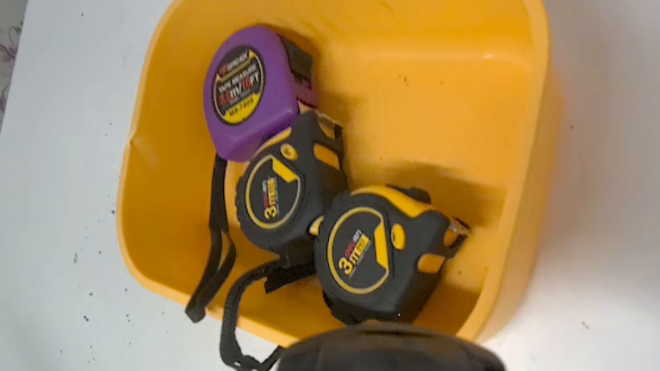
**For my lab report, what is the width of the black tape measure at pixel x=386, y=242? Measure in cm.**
About 6.2cm

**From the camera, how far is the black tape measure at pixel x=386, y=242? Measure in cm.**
About 24.9cm

